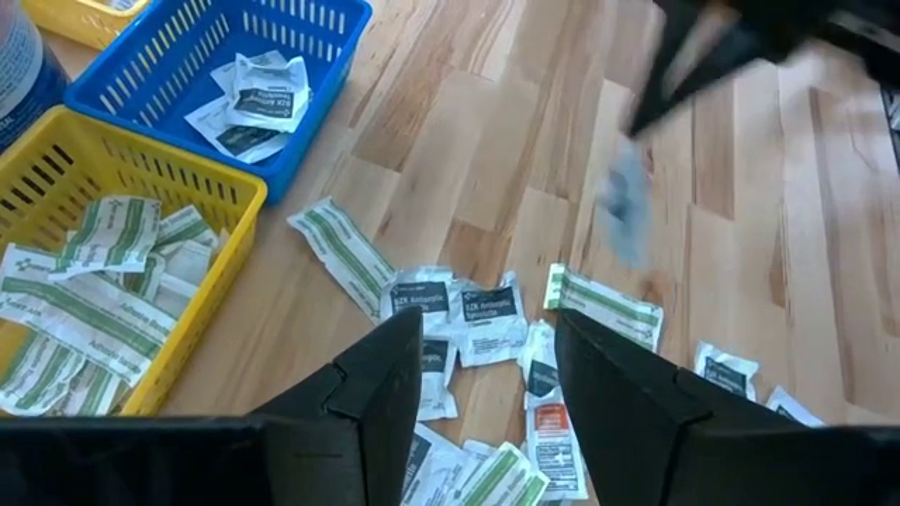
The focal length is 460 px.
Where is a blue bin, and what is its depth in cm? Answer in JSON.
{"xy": [145, 83], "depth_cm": 26.8}
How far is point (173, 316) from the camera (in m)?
0.220
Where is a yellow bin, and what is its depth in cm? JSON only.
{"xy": [76, 160], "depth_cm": 23.9}
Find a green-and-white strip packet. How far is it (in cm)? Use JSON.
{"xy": [629, 315], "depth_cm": 31.2}
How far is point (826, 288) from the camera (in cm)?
36.2
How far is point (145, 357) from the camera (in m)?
0.209
